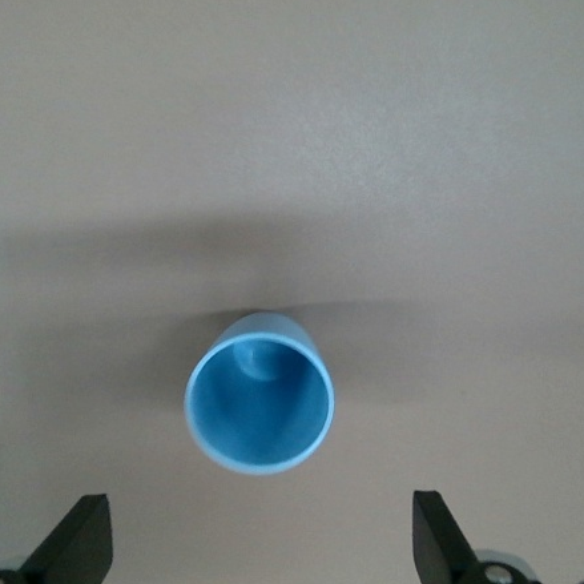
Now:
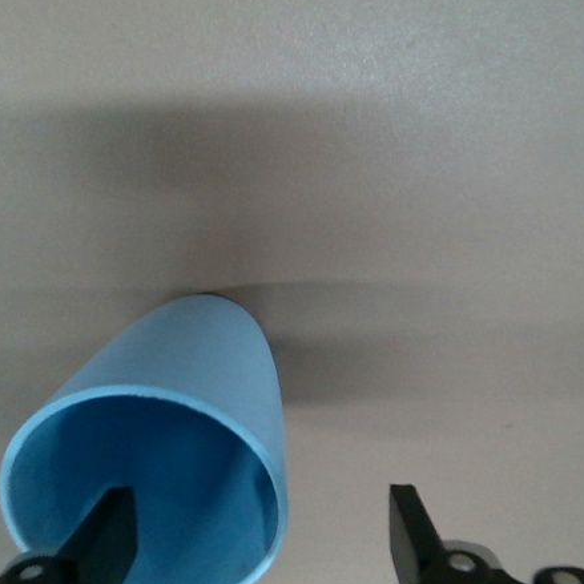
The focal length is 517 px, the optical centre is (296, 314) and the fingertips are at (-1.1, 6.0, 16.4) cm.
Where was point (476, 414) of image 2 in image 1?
[442, 385]
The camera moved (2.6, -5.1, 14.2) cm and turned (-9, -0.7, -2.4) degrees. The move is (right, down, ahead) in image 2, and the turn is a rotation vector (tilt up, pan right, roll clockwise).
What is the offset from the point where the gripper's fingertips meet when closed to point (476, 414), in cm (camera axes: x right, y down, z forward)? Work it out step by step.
Same point in image 1: (442, 385)
Lens distortion: small
With the camera's turn undone = (442, 385) rotated by (9, 0.7, 2.4) degrees = (446, 310)
Disparity in y = 310 - 414 = -104 px
Pixels from centre = 310 - 314 = -4 px
Depth = (focal length · move down - pixels from centre · move ahead) / disparity = (517 · (-5.1) - (-4) · 14.2) / (-104) = (-2636.7 - (-56.8)) / (-104) = -2579.9 / (-104) = 24.8 cm
Right of the camera = (x - centre x) · depth / focal length = (476 - 296) · 24.8 / 517 = 8.6 cm
Down from the camera = (y - centre y) · depth / focal length = (414 - 314) · 24.8 / 517 = 4.8 cm
From the fingertips = (right, down, depth) - fingertips = (8.6, 4.8, 24.8) - (-1.1, 6.0, 16.4) = (9.7, -1.2, 8.4) cm
Between the fingers? no
